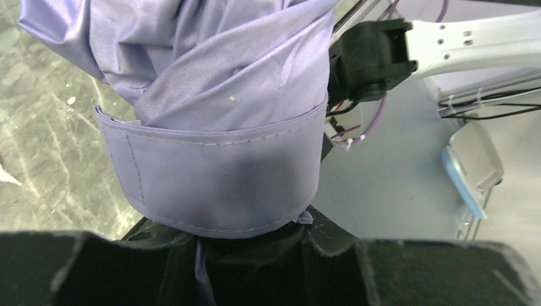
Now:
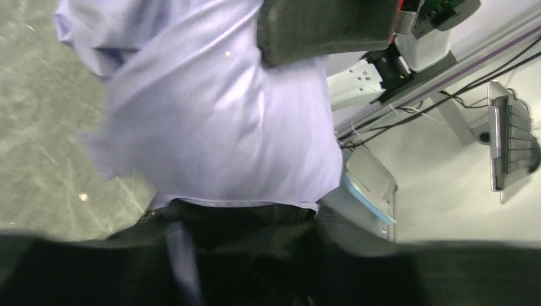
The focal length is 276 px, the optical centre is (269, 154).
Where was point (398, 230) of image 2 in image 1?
[480, 227]
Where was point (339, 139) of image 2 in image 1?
[452, 106]
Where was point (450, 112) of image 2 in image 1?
out of view
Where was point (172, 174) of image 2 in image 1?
moved
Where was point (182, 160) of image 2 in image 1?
moved
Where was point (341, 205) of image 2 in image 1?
[429, 181]
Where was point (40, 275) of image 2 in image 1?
on the gripper
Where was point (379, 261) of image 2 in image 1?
on the gripper
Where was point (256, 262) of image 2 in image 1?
moved
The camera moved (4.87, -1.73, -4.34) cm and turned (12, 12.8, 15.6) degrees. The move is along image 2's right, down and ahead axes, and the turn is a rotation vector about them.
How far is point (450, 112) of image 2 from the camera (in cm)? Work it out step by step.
Same point in image 1: out of view, so can't triangulate
Depth by eye ≈ 60.9 cm
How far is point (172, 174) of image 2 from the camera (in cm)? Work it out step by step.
Same point in image 1: it moved, so can't triangulate
Depth by eye ≈ 7.7 cm
